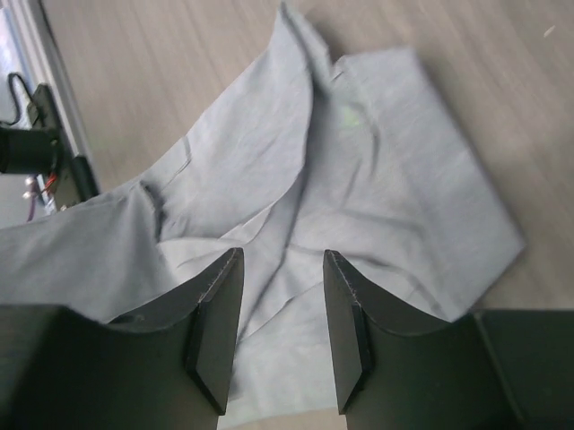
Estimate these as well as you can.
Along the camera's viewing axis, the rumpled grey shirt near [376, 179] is 23.2cm out.
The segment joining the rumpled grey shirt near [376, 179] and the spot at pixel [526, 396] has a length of 20.9cm.
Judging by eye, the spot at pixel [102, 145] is 43.1cm from the camera.
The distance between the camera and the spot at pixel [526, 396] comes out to 3.0cm.
